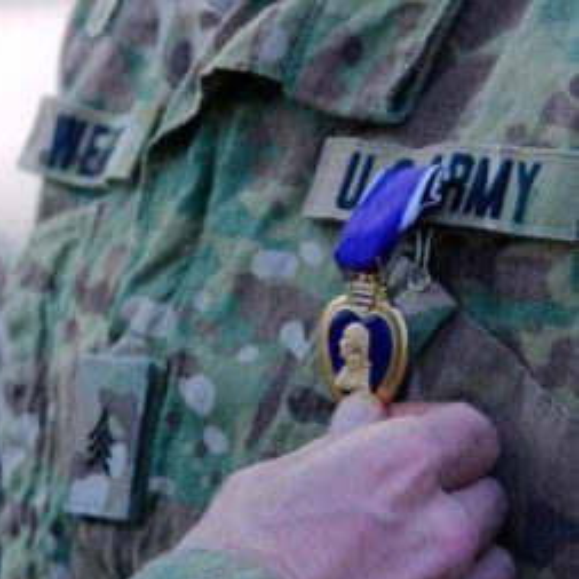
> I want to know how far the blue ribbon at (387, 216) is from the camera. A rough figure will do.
1.2 metres
